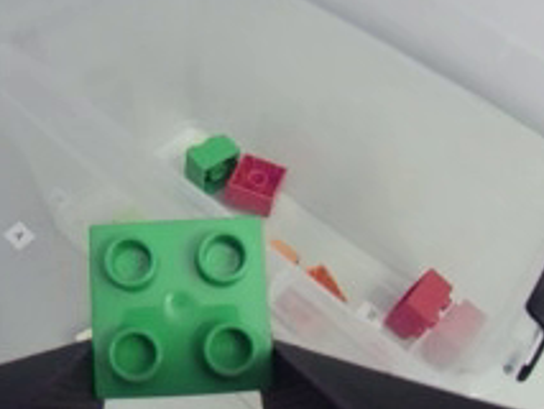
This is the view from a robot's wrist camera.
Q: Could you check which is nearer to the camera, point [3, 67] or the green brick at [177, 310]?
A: The green brick at [177, 310].
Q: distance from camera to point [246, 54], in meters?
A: Close to 0.367 m.
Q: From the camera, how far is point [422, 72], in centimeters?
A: It's about 29.4 cm away.
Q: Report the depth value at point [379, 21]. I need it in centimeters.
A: It's roughly 29.6 cm from the lens.
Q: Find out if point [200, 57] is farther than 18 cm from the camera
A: Yes.
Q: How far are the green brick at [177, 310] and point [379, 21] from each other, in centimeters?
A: It comes to 24.2 cm.
